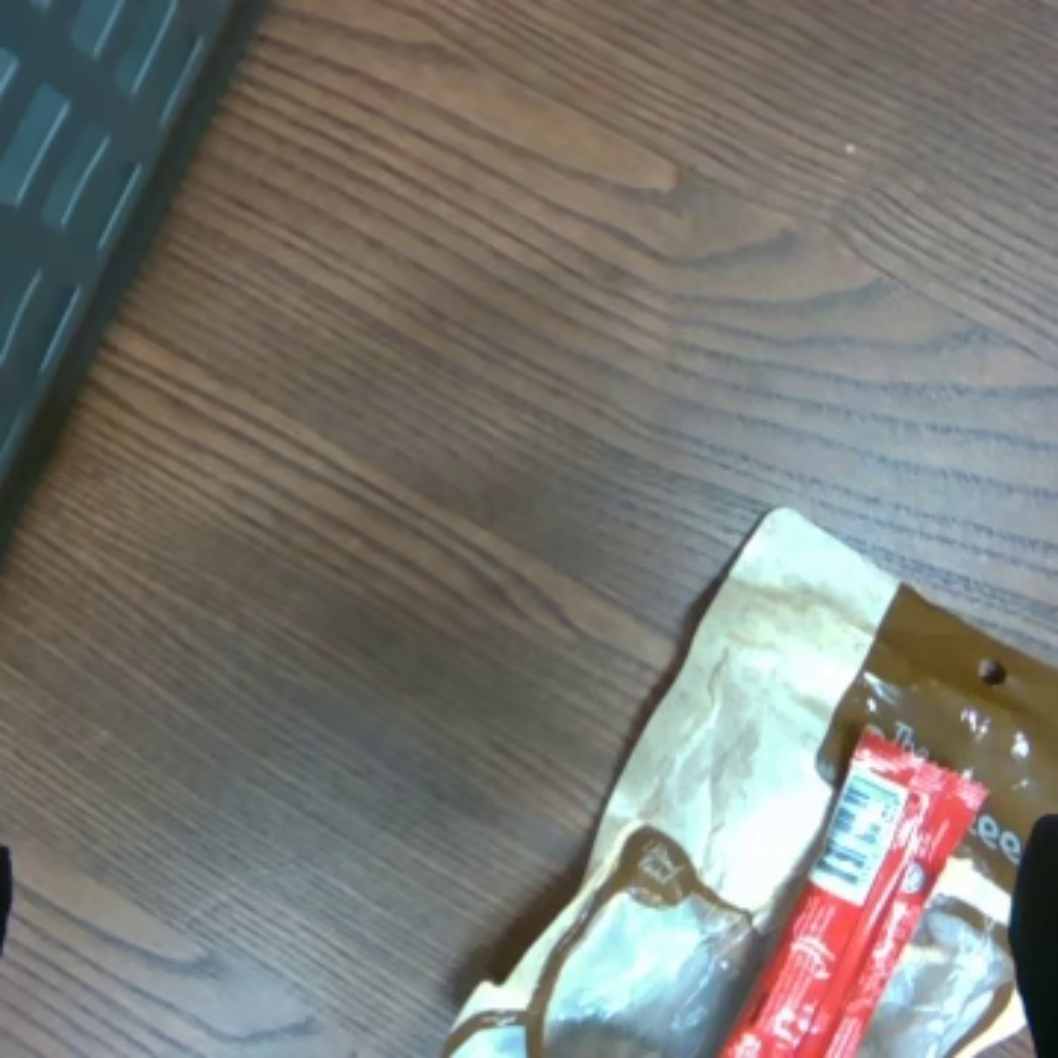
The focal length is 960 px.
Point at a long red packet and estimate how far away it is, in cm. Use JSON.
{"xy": [909, 803], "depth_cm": 26.0}
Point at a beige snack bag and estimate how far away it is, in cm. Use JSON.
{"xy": [830, 659], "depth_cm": 27.9}
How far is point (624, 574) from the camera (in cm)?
28.8
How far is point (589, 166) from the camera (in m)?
0.286
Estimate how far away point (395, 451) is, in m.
0.294
